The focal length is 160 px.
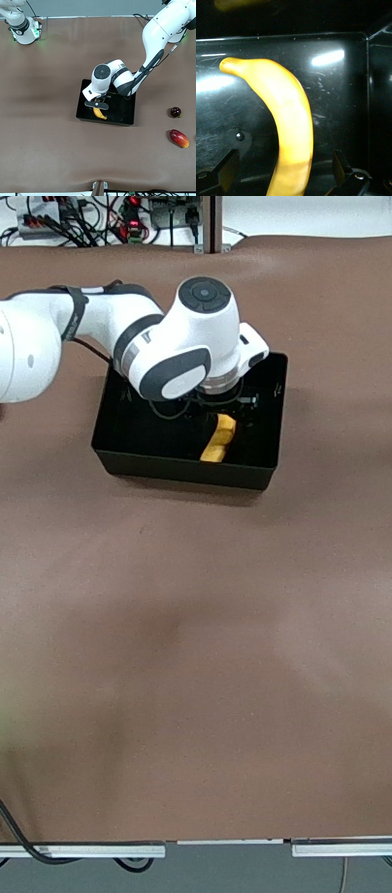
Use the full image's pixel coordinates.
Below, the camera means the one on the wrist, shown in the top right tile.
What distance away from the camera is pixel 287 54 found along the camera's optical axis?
0.577 ft

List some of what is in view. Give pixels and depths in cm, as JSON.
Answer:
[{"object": "banana", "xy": [290, 118], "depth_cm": 14.3}, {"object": "glossy tray floor", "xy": [201, 110], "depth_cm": 17.6}]

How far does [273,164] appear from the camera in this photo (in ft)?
0.61

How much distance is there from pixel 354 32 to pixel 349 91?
67mm

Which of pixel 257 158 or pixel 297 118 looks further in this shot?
pixel 257 158

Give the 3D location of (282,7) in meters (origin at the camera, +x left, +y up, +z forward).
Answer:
(0.009, 0.072, 0.126)

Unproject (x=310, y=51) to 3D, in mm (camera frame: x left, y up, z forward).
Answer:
(-18, 52, 177)

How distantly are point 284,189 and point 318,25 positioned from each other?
16.3cm

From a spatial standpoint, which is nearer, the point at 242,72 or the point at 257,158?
the point at 242,72

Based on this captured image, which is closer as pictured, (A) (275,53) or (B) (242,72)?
(B) (242,72)

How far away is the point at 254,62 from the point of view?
0.501ft

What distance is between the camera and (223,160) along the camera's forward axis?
12.8 cm

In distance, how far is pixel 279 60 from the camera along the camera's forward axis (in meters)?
0.18

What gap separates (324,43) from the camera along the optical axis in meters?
0.18

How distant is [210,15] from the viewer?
0.417 feet

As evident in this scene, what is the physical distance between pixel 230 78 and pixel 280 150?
0.311ft

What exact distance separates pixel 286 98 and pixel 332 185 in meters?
0.13

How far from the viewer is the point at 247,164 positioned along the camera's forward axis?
7.25 inches
